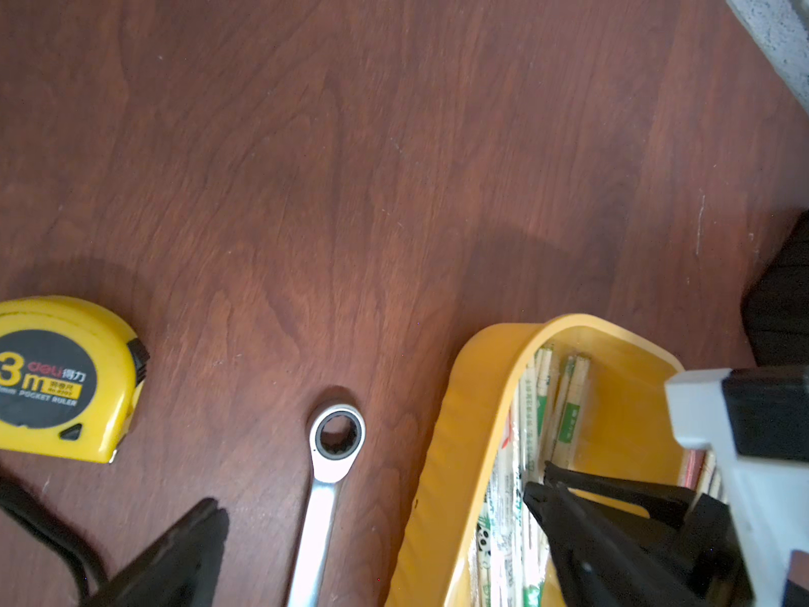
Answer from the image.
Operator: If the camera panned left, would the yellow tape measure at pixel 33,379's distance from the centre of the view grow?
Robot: no
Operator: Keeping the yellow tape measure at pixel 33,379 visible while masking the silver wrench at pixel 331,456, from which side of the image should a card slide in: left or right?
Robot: right
